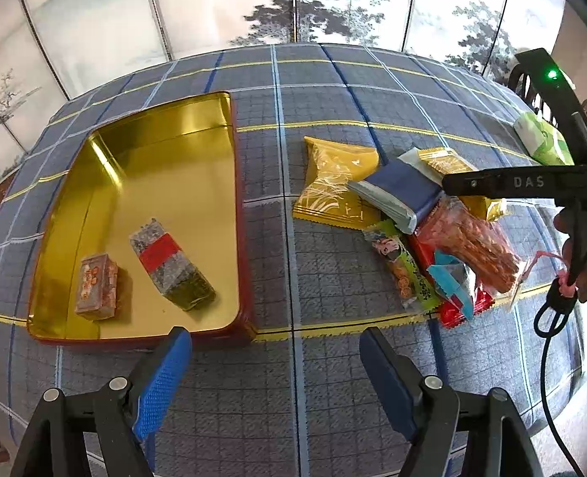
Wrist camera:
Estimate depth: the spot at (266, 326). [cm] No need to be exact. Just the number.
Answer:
16
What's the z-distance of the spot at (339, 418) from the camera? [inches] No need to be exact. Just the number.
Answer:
5
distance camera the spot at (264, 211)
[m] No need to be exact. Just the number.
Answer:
0.21
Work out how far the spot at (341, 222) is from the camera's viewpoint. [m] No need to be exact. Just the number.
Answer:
0.21
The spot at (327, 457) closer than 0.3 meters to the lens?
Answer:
yep
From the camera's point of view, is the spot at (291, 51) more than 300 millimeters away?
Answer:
yep
